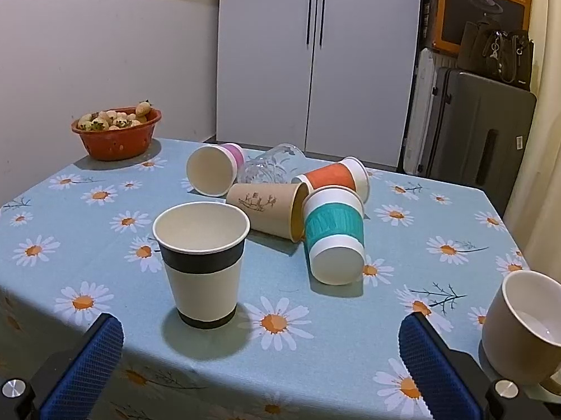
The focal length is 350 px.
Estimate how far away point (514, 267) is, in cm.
36.8
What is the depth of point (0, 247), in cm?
36.0
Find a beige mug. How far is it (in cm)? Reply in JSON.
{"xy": [547, 314], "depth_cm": 24.6}
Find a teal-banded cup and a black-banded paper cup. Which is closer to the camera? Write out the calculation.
Teal-banded cup: pixel (332, 211), depth ≈ 34.8 cm
Black-banded paper cup: pixel (201, 238), depth ≈ 29.0 cm
Depths: 29.0 < 34.8
Answer: black-banded paper cup
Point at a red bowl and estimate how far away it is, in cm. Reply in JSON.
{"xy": [111, 145], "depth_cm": 57.9}
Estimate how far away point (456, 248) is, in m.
0.408
